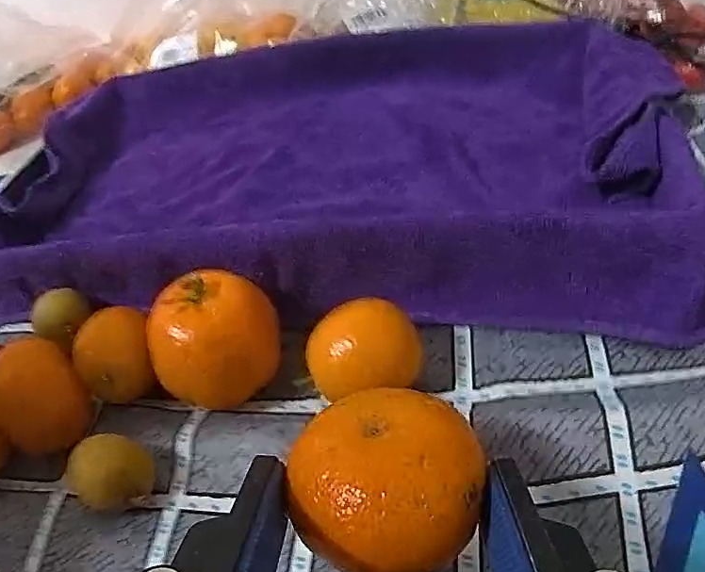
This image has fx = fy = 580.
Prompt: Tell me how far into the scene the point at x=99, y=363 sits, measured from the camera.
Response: 175 mm

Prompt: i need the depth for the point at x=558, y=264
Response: 168 mm

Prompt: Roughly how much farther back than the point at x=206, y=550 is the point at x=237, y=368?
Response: 87 mm

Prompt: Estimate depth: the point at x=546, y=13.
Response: 328 mm

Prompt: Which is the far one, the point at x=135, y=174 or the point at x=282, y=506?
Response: the point at x=135, y=174

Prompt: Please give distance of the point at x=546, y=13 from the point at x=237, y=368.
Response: 299 mm

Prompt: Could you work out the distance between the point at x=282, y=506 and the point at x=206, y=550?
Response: 28 mm

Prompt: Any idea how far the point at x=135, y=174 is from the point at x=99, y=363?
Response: 175 mm

